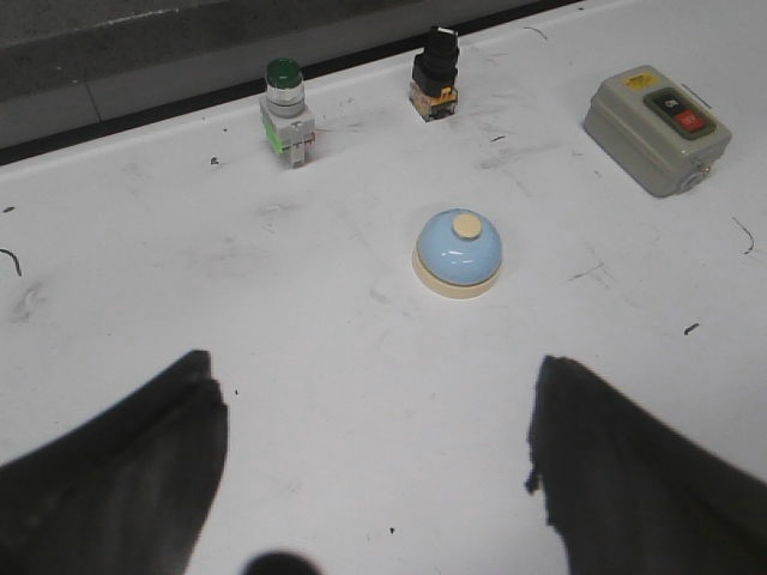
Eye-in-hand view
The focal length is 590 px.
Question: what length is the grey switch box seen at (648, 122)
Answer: 10.8 centimetres.

